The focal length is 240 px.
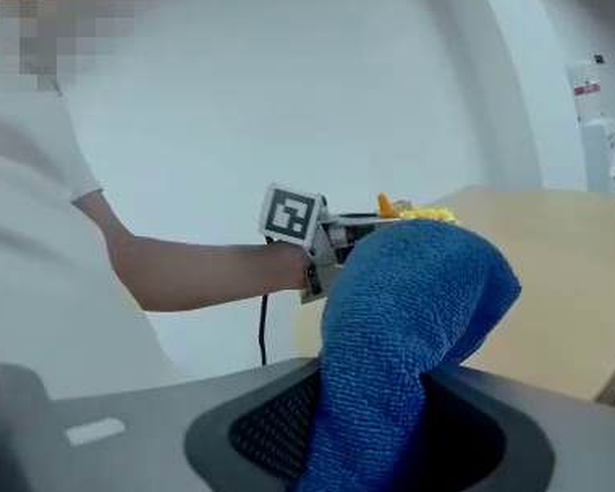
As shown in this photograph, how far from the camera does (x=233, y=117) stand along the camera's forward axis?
952 millimetres

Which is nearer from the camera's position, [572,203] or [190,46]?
[572,203]

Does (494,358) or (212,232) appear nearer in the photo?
(494,358)

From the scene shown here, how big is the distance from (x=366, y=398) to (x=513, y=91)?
1446mm

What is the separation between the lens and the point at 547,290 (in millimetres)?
307

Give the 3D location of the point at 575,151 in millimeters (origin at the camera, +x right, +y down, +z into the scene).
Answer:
(1498, -565, 815)

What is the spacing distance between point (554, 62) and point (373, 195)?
132.4 centimetres

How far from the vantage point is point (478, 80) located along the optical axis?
0.958 meters

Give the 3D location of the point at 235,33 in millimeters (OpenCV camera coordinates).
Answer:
(-359, -893, 868)

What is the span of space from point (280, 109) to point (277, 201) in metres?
0.837

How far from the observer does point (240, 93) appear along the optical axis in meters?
0.930

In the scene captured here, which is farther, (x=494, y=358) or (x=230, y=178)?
(x=230, y=178)

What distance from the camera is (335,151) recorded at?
1010 millimetres

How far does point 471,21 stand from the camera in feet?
2.598

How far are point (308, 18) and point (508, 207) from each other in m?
1.163

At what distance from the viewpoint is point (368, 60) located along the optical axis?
3.039ft

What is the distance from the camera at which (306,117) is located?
0.970 meters

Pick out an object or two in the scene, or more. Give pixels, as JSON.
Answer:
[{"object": "cloth", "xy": [397, 350]}]
